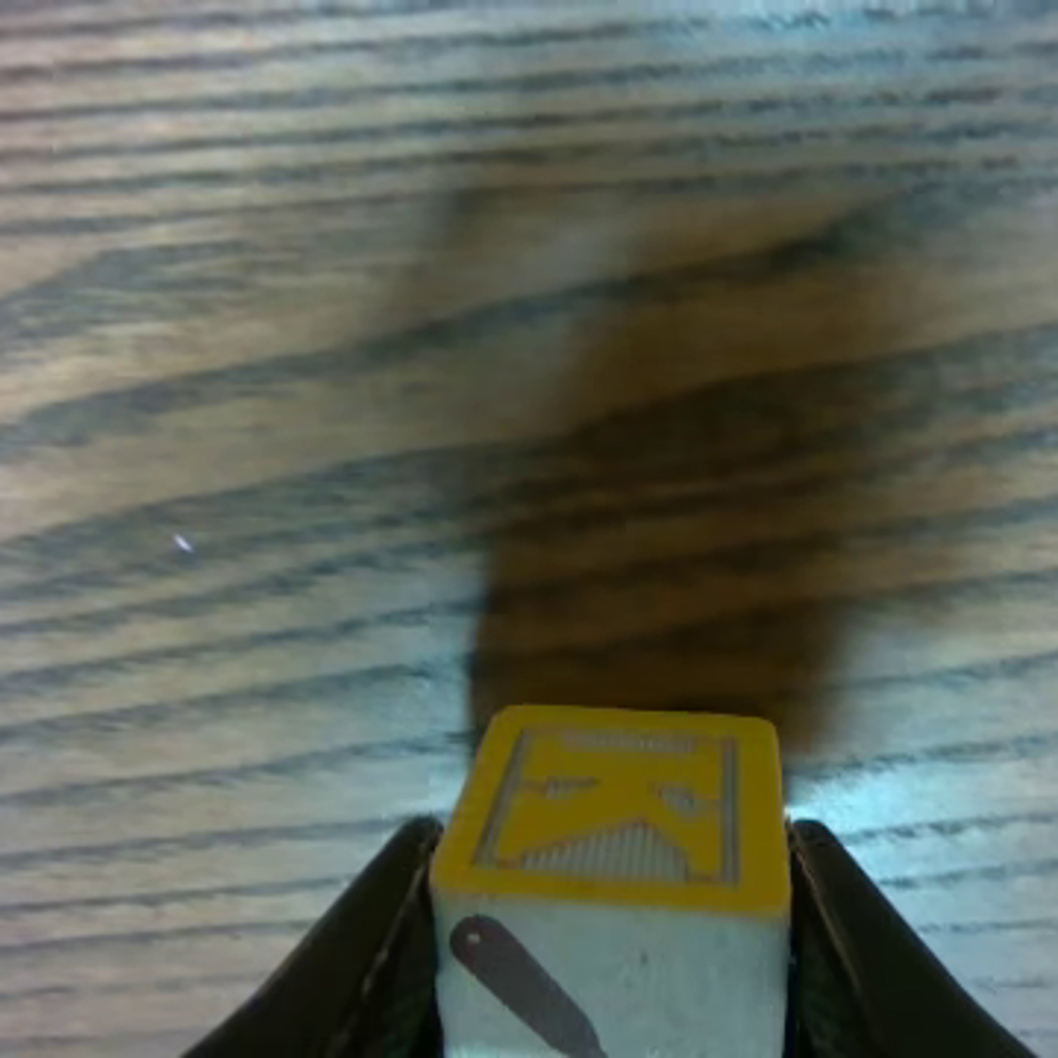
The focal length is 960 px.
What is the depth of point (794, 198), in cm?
8.5
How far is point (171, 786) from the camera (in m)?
0.113
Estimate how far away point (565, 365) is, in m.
0.092
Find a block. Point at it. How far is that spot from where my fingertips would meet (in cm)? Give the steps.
Where the fingertips would meet: pixel (606, 875), depth ≈ 9.5 cm
Block: pixel (606, 877), depth ≈ 7.9 cm
Ahead = object depth - fingertip depth = 7.9 - 9.5 = -1.6 cm
Right of the fingertips ≈ 0.0 cm
Down from the fingertips ≈ -0.5 cm
Total distance = sqrt(ahead^2 + right^2 + down^2) = sqrt((-1.6)^2 + 0.0^2 + (-0.5)^2) = 1.7 cm
